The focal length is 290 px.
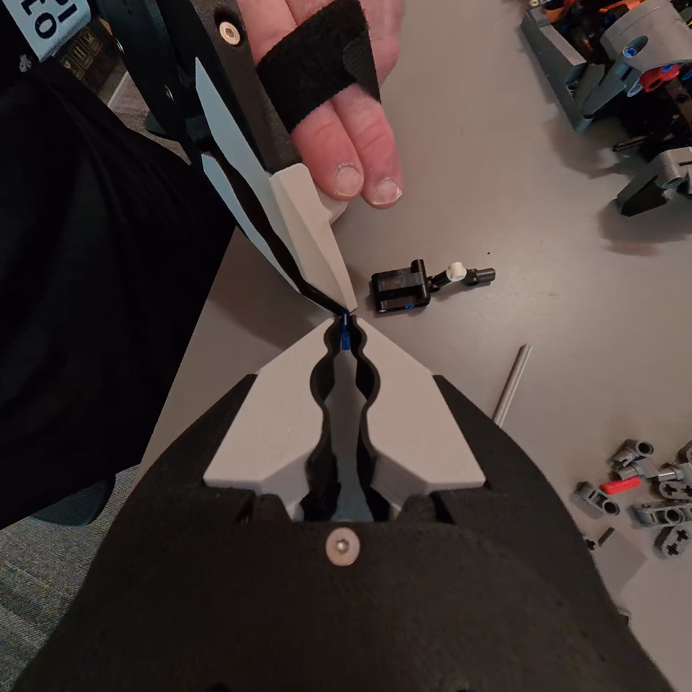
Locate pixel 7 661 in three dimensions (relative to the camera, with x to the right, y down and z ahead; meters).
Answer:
(-1.051, 0.979, 0.900)

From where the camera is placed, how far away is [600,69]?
0.160m

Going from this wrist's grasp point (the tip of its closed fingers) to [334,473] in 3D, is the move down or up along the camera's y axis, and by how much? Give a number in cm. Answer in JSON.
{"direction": "down", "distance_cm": 8.6}

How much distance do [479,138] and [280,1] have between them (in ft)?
0.492

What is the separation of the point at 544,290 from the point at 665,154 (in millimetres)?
79

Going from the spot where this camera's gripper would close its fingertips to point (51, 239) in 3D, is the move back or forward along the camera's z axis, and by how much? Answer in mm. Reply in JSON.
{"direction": "forward", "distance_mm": 30}

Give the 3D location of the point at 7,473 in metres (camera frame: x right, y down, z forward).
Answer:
(-0.204, 0.077, 0.175)

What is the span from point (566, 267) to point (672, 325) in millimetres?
58

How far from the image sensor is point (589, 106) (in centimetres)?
17.2

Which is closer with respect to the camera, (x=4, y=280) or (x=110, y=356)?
(x=4, y=280)

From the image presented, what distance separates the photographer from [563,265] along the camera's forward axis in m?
0.168

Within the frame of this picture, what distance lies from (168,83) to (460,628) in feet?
0.601

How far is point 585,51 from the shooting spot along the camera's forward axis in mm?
185

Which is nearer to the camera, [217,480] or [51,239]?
[217,480]

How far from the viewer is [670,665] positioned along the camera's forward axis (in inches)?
4.86

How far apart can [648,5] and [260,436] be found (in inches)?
10.42

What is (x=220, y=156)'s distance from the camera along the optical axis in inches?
5.17

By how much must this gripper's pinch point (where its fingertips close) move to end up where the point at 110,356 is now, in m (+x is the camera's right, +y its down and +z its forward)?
(-0.168, 0.022, 0.055)

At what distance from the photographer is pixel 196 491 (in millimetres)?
61

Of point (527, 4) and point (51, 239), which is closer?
point (51, 239)

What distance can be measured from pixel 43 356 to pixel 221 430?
0.616ft

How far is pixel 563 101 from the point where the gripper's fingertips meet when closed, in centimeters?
20.5

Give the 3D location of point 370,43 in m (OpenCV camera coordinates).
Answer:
(0.009, -0.110, 0.105)

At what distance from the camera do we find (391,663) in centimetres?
3.8

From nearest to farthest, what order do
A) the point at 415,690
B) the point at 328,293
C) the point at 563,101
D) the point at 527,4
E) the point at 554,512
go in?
the point at 415,690 → the point at 554,512 → the point at 328,293 → the point at 563,101 → the point at 527,4

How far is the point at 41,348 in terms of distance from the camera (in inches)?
7.03

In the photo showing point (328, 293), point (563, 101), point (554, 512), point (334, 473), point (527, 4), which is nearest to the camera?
point (554, 512)
